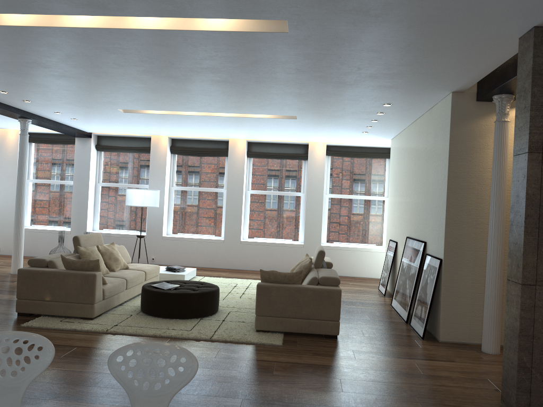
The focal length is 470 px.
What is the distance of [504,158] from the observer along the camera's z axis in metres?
5.25

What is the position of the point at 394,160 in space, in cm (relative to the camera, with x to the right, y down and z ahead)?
(239, -83, 917)

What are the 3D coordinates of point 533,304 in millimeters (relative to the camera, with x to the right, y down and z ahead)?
(1991, 767, 3571)

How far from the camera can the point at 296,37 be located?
13.5 feet

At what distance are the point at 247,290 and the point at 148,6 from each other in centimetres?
553

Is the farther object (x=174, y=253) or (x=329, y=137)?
(x=174, y=253)

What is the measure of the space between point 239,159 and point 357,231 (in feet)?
10.6

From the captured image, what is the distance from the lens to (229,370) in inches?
169

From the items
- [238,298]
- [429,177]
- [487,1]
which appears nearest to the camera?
[487,1]

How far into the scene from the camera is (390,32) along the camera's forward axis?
386 cm

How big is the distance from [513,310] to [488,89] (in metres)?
2.67

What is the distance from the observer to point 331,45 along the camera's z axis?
4255mm

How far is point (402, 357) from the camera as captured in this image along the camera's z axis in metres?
4.92

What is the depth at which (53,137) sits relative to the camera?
1148 centimetres

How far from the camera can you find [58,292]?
573 centimetres

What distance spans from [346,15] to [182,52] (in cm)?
183

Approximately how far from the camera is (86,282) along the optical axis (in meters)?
5.70

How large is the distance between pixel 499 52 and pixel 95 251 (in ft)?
18.5

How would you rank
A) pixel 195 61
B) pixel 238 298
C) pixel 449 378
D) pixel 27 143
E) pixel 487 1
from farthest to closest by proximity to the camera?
pixel 27 143
pixel 238 298
pixel 195 61
pixel 449 378
pixel 487 1

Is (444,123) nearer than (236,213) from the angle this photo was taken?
Yes

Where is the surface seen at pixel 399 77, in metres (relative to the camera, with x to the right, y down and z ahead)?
(1.39, -1.38, 5.13)

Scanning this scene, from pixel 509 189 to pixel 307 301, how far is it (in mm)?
2736

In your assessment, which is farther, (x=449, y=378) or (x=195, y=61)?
(x=195, y=61)
